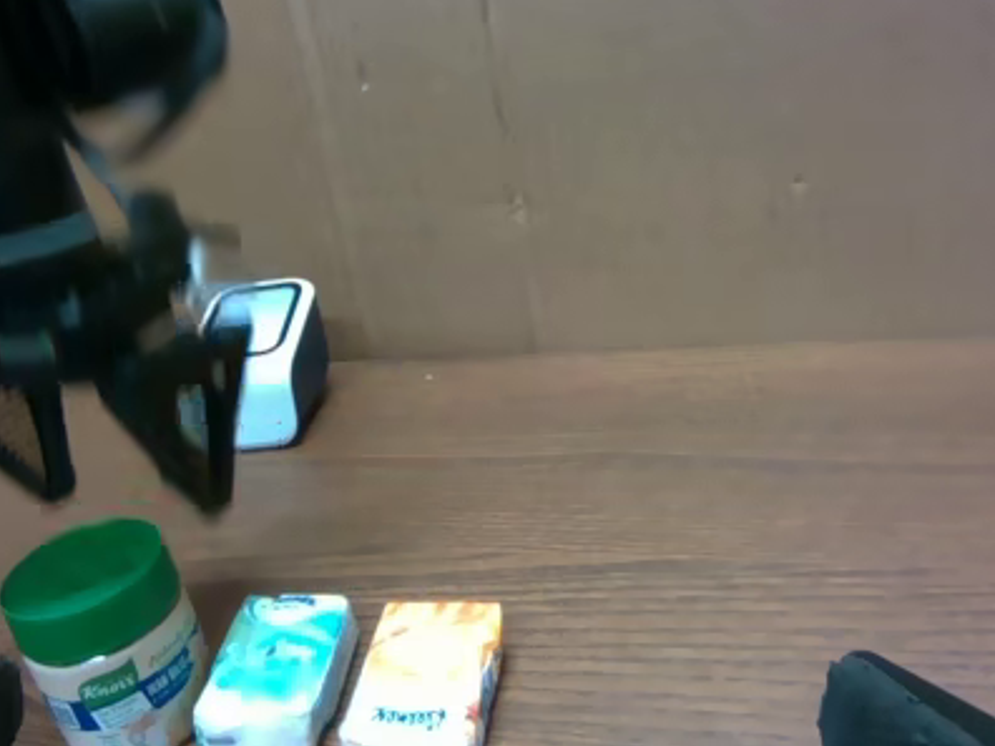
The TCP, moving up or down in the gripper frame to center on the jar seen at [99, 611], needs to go 131 mm down.
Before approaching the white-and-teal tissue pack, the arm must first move 68 mm left and 177 mm down.
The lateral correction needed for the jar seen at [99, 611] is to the left.
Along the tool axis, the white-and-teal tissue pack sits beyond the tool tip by 170 mm.
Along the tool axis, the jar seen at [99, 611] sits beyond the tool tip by 171 mm.
